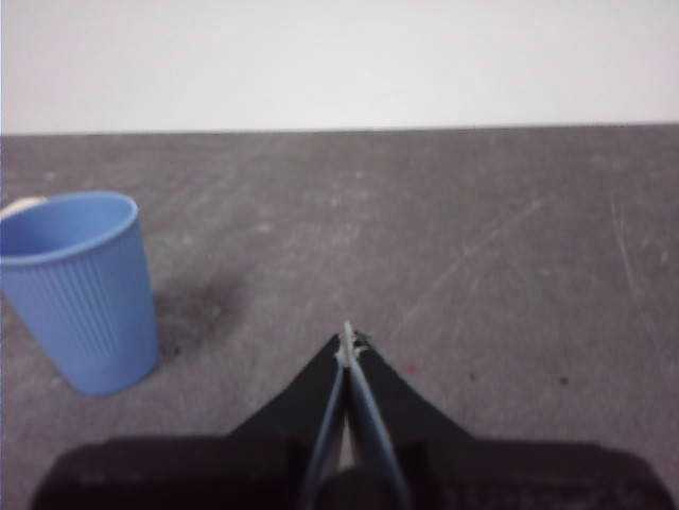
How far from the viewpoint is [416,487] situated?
0.212ft

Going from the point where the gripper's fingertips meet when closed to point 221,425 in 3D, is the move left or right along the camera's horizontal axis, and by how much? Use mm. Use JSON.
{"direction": "left", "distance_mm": 71}

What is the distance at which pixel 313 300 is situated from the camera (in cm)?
36.8

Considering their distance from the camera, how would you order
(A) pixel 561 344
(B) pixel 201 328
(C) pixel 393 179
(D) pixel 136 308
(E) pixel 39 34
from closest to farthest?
(D) pixel 136 308, (A) pixel 561 344, (B) pixel 201 328, (C) pixel 393 179, (E) pixel 39 34

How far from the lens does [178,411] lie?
281 mm

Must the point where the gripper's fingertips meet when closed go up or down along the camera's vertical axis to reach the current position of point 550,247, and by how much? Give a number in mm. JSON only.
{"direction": "up", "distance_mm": 31}

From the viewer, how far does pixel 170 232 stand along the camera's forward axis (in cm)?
48.1

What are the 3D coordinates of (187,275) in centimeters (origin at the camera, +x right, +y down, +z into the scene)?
(-13.7, 1.9, 40.9)

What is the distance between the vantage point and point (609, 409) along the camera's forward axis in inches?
10.36

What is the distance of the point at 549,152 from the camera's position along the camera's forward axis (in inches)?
23.78

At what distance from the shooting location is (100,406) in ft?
0.948

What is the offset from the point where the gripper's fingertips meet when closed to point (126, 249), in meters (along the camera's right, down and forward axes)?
(-0.120, -0.028, 0.126)

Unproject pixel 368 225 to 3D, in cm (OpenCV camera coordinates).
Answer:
(2.0, -2.7, 46.7)

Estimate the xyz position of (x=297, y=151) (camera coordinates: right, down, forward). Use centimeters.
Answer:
(-7.0, -14.3, 66.8)

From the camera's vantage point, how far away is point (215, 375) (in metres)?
0.305

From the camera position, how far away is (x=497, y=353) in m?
0.306

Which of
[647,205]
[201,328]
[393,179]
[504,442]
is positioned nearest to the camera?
[504,442]

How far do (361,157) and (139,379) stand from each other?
41.5 cm

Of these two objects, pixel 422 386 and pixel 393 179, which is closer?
pixel 422 386

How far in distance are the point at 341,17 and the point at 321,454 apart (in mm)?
673

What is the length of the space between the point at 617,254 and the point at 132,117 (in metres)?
0.723

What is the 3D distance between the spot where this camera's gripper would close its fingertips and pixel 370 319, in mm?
211

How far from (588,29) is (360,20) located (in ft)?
0.979

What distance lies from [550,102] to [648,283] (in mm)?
405

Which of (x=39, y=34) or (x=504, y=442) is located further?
(x=39, y=34)

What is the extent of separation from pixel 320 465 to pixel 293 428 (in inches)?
0.47
